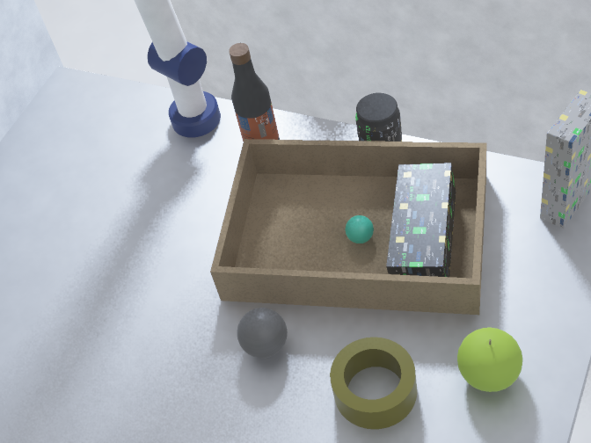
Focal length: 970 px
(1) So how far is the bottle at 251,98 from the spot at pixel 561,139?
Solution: approx. 1.5 feet
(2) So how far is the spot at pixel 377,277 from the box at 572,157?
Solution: approx. 1.0 feet
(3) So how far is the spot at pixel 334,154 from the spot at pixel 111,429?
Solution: approx. 1.8 feet
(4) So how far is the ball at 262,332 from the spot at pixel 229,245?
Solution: approx. 0.6 feet
